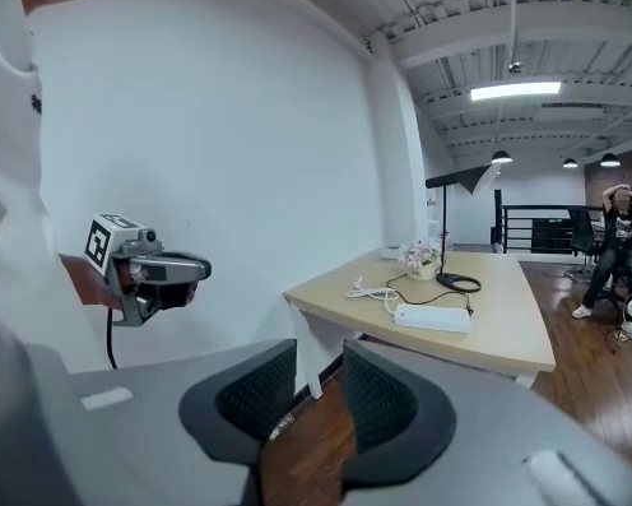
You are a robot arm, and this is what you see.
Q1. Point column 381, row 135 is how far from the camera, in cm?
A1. 163.7 centimeters

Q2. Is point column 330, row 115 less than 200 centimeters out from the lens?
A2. yep

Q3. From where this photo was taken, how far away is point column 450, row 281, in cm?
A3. 77.0 centimeters

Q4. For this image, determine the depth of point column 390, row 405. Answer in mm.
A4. 67 millimeters

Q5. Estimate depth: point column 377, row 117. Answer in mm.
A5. 1600 millimeters

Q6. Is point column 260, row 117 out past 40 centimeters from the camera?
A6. yep

